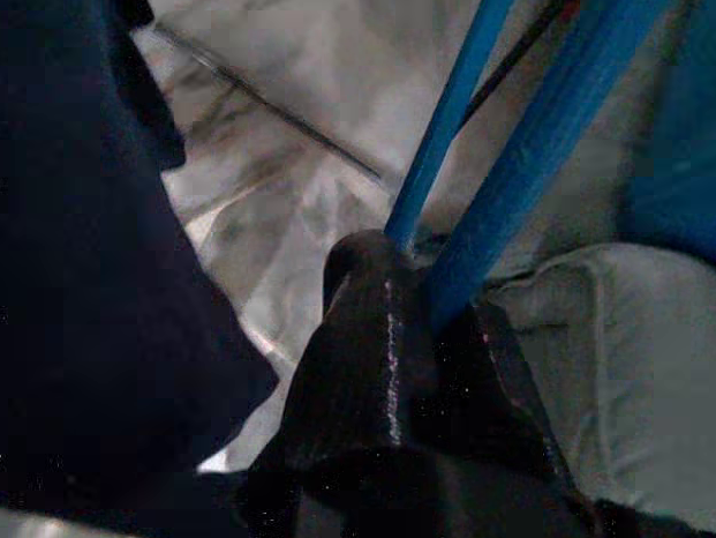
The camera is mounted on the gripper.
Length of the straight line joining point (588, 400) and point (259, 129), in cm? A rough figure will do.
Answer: ~79 centimeters
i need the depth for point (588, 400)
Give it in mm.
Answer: Approximately 327 millimeters.
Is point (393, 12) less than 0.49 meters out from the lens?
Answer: No.
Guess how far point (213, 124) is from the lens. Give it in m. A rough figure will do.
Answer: I'd say 0.90 meters.
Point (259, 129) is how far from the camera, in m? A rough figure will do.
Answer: It's about 0.93 meters away.
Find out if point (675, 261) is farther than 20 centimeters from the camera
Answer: Yes.
